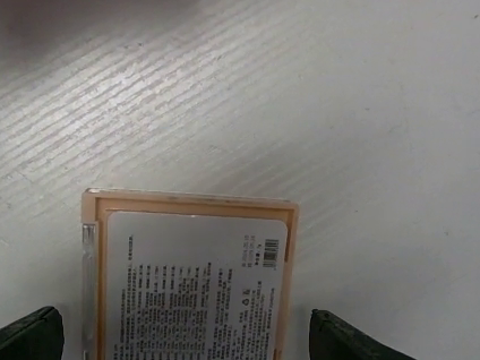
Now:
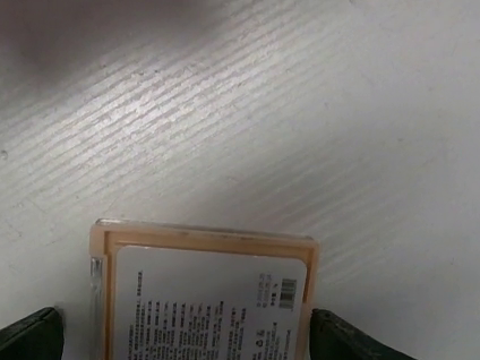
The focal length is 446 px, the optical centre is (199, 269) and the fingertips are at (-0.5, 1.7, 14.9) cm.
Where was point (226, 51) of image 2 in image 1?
[207, 25]
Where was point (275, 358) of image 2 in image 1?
[261, 315]
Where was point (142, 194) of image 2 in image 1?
[129, 163]
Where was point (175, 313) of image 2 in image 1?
[165, 275]
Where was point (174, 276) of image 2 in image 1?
[164, 240]
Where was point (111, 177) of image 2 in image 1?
[98, 147]
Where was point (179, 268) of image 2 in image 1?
[168, 232]
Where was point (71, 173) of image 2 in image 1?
[60, 144]
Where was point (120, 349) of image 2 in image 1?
[113, 313]
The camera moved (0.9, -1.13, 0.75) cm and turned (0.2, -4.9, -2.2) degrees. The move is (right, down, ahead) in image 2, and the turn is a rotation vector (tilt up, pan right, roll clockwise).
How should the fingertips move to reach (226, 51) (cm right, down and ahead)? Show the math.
Same point in image 1: (207, 25)
Lens distortion: small
Corrected for the turn = (207, 25) rotated by (-0.2, 4.9, 2.2) degrees = (255, 27)
Disparity in x = 255 - 226 = 29 px
Pixels from centre = 255 - 199 = 56 px
Depth = (focal length · move right - pixels from centre · move ahead) / disparity = (446 · 0.9 - 56 · 0.75) / 29 = (401.4 - 42) / 29 = 359.4 / 29 = 12.4 cm
Right of the camera = (x - centre x) · depth / focal length = (226 - 199) · 12.4 / 446 = 0.8 cm
Down from the camera = (y - centre y) · depth / focal length = (51 - 269) · 12.4 / 446 = -6.1 cm
Offset = (right, down, depth) - fingertips = (0.8, -6.1, 12.4) - (-0.5, 1.7, 14.9) = (1.3, -7.8, -2.5) cm
Is that point where the fingertips would close? no
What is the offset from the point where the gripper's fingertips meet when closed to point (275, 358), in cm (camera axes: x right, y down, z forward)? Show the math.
Same point in image 1: (261, 315)
Lens distortion: small
Corrected for the turn = (261, 315) rotated by (-0.2, 4.9, 2.2) degrees = (299, 320)
Disparity in y = 320 - 358 = -38 px
Pixels from centre = 320 - 269 = 51 px
Depth = (focal length · move down - pixels from centre · move ahead) / disparity = (446 · (-1.13) - 51 · 0.75) / (-38) = (-503.98 - 38.25) / (-38) = -542.23 / (-38) = 14.3 cm
Right of the camera = (x - centre x) · depth / focal length = (275 - 199) · 14.3 / 446 = 2.4 cm
Down from the camera = (y - centre y) · depth / focal length = (358 - 269) · 14.3 / 446 = 2.9 cm
Offset = (right, down, depth) - fingertips = (2.4, 2.9, 14.3) - (-0.5, 1.7, 14.9) = (2.9, 1.2, -0.6) cm
Is that point where the fingertips would close? maybe
